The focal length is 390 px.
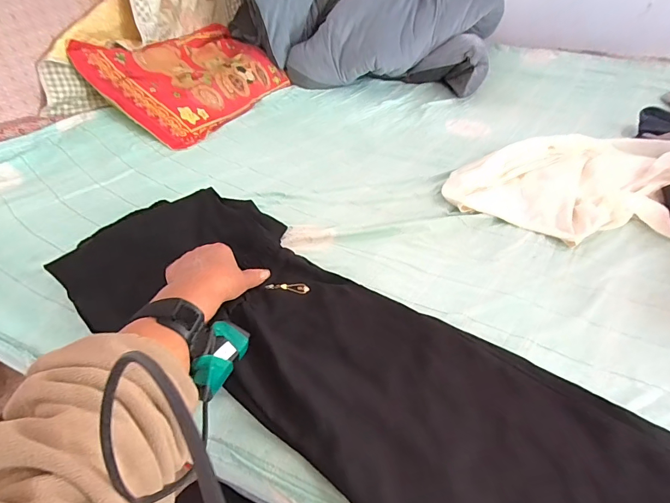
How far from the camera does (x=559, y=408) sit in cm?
39.9

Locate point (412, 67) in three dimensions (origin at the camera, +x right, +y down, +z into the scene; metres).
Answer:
(0.215, -0.509, 1.100)

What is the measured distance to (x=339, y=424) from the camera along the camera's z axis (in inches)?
14.82

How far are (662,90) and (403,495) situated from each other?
1.222 meters

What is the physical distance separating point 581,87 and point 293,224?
96.8cm

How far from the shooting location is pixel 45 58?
0.847m

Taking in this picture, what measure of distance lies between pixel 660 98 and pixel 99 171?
1342mm

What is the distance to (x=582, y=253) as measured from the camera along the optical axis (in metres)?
0.594

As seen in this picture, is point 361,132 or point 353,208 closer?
point 353,208

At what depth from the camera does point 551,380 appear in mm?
426

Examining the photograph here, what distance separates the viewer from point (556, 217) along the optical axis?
643 millimetres

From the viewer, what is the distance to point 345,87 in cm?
111.0

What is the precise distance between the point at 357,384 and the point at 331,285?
0.481ft

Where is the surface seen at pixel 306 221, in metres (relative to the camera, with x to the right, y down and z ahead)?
(-0.048, -0.050, 0.660)

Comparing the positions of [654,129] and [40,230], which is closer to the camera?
[40,230]

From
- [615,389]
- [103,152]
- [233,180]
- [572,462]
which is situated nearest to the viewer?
[572,462]

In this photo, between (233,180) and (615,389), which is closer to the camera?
(615,389)

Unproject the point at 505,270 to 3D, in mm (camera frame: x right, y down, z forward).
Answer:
(250, 29, 572)

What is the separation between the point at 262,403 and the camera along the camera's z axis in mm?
393

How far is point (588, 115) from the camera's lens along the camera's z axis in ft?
3.281

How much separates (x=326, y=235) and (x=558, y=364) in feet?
1.189

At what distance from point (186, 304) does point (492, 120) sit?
90.1 centimetres

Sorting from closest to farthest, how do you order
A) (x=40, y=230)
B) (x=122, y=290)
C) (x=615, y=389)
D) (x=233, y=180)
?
1. (x=615, y=389)
2. (x=122, y=290)
3. (x=40, y=230)
4. (x=233, y=180)
